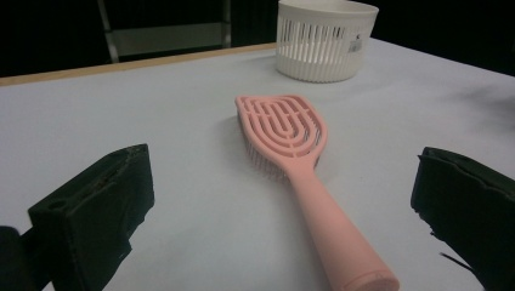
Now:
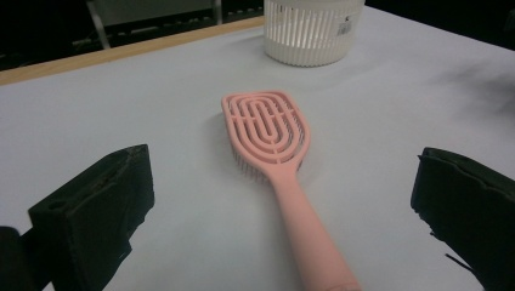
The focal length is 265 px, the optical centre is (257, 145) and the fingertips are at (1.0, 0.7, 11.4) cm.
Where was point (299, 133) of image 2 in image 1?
[315, 131]
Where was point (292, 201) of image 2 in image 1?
[311, 191]
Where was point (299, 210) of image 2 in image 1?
[320, 199]
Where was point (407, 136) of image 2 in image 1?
[420, 143]
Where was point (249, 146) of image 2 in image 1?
[265, 138]
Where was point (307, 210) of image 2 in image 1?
[329, 200]
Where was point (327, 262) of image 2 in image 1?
[354, 249]
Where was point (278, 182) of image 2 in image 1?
[295, 174]
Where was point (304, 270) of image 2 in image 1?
[328, 259]
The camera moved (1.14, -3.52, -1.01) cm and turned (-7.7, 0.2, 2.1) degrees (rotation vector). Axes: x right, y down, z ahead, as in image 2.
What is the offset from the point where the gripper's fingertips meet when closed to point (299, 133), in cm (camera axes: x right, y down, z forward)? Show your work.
Same point in image 1: (315, 131)
Lens distortion: small
With the camera's turn undone = (315, 131) rotated by (7.7, -0.2, -2.1) degrees = (314, 93)
Parallax in y = 93 - 133 = -40 px
Pixels from centre = 93 - 145 = -52 px
Depth = (focal length * move down - pixels from centre * move ahead) / parallax = (265 * (-3.52) - (-52) * (-1.01)) / (-40) = (-932.8 - 52.52) / (-40) = -985.32 / (-40) = 24.6 cm
Right of the camera = (x - centre x) * depth / focal length = (299 - 257) * 24.6 / 265 = 3.9 cm
Down from the camera = (y - centre y) * depth / focal length = (133 - 145) * 24.6 / 265 = -1.1 cm
From the fingertips = (right, down, depth) - fingertips = (3.9, -1.1, 24.6) - (1.0, 0.7, 11.4) = (2.9, -1.8, 13.2) cm
Would the fingertips close on that exact spot? no
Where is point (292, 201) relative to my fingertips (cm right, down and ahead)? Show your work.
Same point in image 1: (311, 191)
Lens distortion: small
With the camera's turn undone = (311, 191) rotated by (7.7, -0.2, -2.1) degrees = (310, 153)
Parallax in y = 153 - 201 = -48 px
Pixels from centre = 153 - 145 = 8 px
Depth = (focal length * move down - pixels from centre * move ahead) / parallax = (265 * (-3.52) - 8 * (-1.01)) / (-48) = (-932.8 - (-8.08)) / (-48) = -924.72 / (-48) = 19.3 cm
Right of the camera = (x - centre x) * depth / focal length = (292 - 257) * 19.3 / 265 = 2.5 cm
Down from the camera = (y - centre y) * depth / focal length = (201 - 145) * 19.3 / 265 = 4.1 cm
From the fingertips = (right, down, depth) - fingertips = (2.5, 4.1, 19.3) - (1.0, 0.7, 11.4) = (1.5, 3.4, 7.9) cm
Would the fingertips close on that exact spot? no
